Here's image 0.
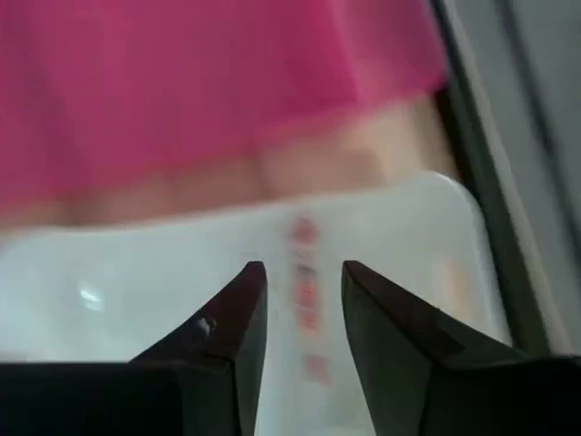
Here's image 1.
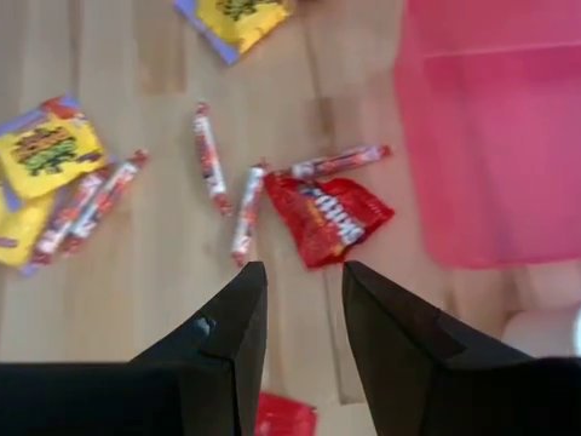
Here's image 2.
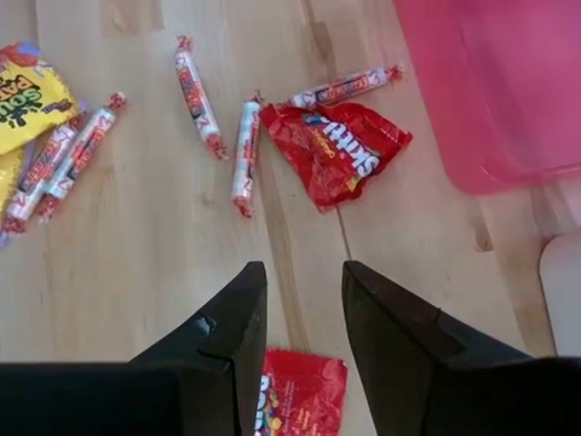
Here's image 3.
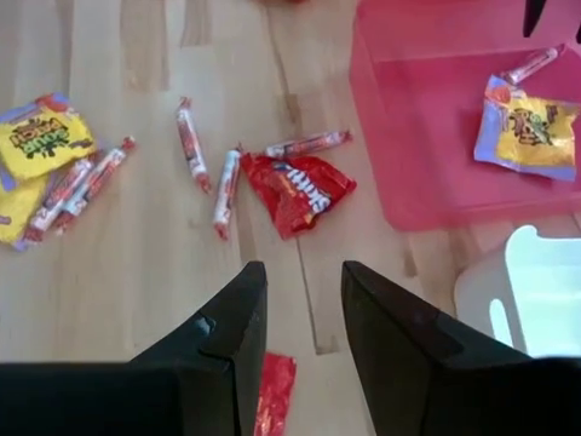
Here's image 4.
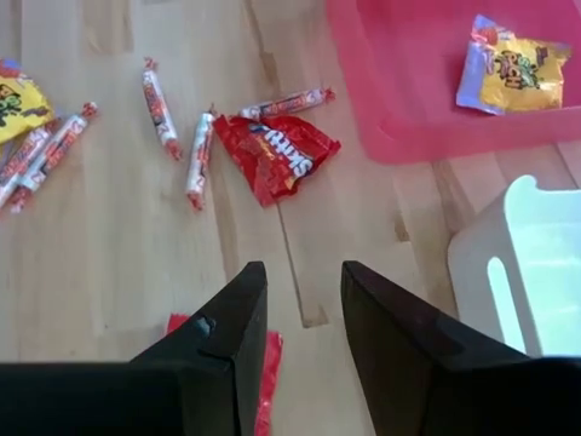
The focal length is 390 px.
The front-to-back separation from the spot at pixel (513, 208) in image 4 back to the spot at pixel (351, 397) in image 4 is 39 millimeters.
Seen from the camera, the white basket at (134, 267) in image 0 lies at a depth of 207 millimeters.
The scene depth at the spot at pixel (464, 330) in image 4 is 71 millimeters.
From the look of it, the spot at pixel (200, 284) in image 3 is 287 millimeters from the camera.
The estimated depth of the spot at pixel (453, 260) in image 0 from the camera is 193 millimeters.
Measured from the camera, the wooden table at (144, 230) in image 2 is 236 millimeters away.
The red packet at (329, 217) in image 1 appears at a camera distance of 263 millimeters.
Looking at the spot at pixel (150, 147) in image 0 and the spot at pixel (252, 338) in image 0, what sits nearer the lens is the spot at pixel (252, 338) in image 0.
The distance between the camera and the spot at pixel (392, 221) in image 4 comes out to 286 millimeters.
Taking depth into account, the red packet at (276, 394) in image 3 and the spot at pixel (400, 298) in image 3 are 207 millimeters apart.
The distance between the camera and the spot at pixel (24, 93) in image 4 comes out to 277 millimeters.
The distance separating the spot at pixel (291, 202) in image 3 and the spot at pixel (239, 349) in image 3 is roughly 239 millimeters.
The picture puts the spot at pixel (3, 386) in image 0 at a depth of 34 millimeters.
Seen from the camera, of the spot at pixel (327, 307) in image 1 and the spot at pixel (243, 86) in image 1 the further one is the spot at pixel (243, 86) in image 1.
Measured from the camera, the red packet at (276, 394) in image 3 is 263 millimeters away.
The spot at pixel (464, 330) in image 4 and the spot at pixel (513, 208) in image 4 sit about 163 millimeters from each other.
